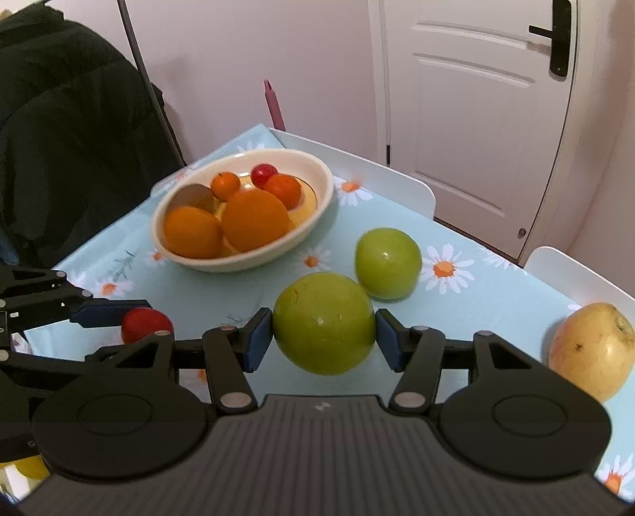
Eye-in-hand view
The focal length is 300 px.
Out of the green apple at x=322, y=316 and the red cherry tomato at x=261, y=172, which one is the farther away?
red cherry tomato
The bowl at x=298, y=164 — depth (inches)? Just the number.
13.7
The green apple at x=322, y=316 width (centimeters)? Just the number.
4.5
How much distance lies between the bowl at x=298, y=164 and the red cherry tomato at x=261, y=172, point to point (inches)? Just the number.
1.8
